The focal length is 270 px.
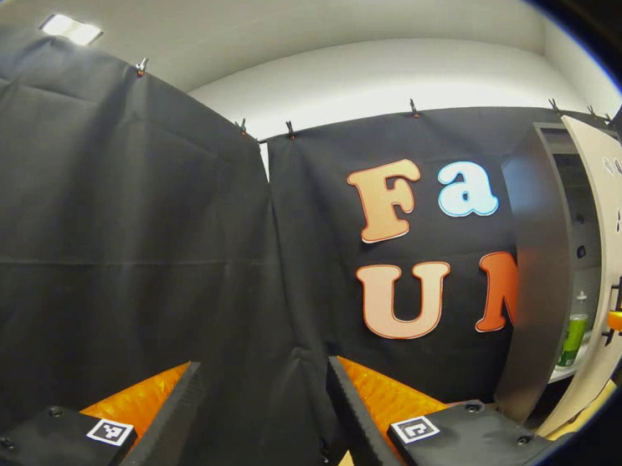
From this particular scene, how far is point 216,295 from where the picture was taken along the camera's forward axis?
630mm

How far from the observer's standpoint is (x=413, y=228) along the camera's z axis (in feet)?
2.860

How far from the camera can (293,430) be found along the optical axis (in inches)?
29.49

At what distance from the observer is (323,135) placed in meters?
1.046

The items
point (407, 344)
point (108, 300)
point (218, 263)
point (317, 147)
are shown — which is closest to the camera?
point (108, 300)

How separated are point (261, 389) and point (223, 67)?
2382 millimetres

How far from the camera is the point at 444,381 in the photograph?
0.739 metres

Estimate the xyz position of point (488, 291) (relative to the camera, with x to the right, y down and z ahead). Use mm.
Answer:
(606, 208, 735)

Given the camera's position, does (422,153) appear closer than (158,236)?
No

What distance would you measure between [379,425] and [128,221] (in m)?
0.516

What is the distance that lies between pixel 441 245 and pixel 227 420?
88.7cm

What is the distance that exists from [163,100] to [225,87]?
1600 millimetres

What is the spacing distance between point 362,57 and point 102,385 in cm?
209.5

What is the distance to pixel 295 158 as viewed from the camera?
1.062 m

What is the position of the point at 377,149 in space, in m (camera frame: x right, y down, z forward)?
(0.261, -0.357, 0.955)

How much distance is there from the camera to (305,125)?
108.6 centimetres

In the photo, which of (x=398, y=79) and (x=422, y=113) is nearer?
(x=422, y=113)

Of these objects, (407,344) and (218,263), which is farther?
(407,344)

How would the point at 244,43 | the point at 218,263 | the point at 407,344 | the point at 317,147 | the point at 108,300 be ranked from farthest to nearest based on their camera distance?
the point at 244,43
the point at 317,147
the point at 407,344
the point at 218,263
the point at 108,300

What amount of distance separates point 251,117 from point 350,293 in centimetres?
144.4

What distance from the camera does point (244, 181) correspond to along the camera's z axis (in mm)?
871

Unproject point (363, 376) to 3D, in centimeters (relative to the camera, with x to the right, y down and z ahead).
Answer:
(3.1, 8.3, 12.0)

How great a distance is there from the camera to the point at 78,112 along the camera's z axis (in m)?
0.299
